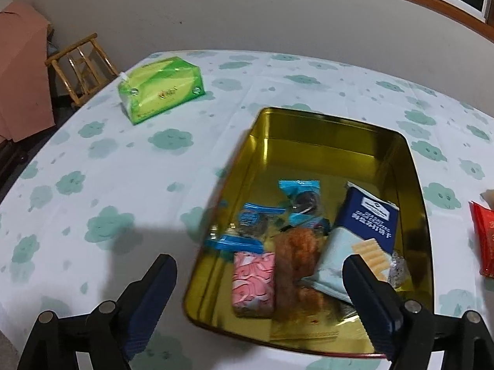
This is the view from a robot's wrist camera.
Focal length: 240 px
Q1. Which one's further back, the navy-and-pale-blue cracker bag or the gold rectangular metal tin?
A1. the gold rectangular metal tin

Q2. I'd like to know the width of the pink patterned packet. (in m) Roughly is fine.
A2. ~0.03 m

Q3. Can you tell how far the green tissue pack is from the camera in m? Roughly is fine.
A3. ~0.33 m

Q4. Tell me how far it is between the pink patterned packet at (254, 284) and the gold rectangular metal tin at (339, 146). (in m) Roughly is fine.
A4. ~0.20 m

